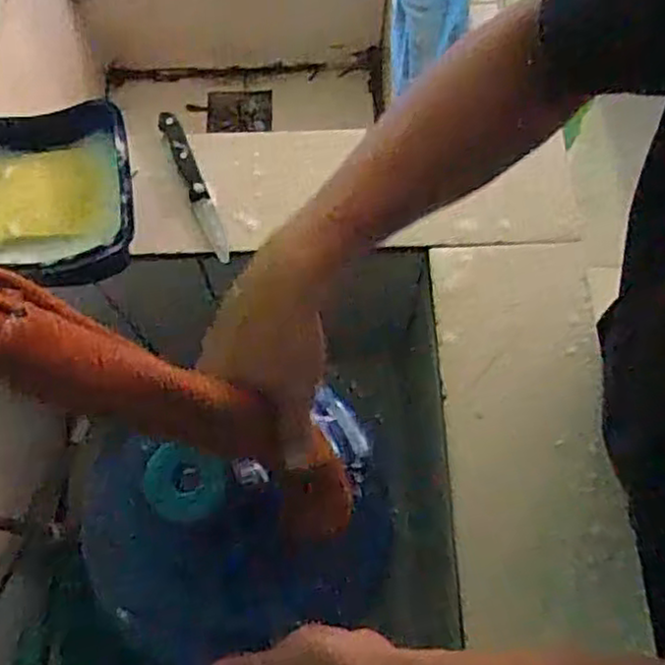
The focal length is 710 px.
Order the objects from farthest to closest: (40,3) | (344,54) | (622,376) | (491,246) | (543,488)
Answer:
(344,54), (40,3), (491,246), (543,488), (622,376)

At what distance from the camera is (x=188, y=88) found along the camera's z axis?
3.848ft

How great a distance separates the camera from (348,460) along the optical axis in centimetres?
59.1

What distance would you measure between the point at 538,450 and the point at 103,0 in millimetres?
891

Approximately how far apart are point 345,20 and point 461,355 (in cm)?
71.4

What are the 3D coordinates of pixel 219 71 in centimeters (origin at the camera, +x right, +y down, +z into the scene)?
(-19.2, -44.6, 118.6)

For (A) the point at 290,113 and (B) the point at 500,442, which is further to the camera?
(A) the point at 290,113

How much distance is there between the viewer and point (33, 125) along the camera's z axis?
619 millimetres

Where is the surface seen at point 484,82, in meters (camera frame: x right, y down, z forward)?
(0.092, -0.152, 0.426)

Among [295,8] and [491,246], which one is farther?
[295,8]

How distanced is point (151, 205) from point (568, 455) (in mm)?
448

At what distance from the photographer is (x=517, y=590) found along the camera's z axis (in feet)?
1.843

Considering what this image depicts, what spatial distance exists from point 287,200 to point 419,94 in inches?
11.04

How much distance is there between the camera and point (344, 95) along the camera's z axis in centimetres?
123.3

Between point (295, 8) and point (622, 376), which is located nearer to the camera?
point (622, 376)

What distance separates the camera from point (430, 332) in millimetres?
636

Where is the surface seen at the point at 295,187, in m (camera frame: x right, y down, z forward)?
(-0.037, -0.144, 0.697)

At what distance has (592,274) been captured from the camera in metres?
0.649

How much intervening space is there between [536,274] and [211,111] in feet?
2.414

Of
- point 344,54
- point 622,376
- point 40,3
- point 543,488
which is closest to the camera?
point 622,376

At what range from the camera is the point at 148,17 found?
1.069 metres

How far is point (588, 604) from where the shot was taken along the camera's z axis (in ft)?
1.806
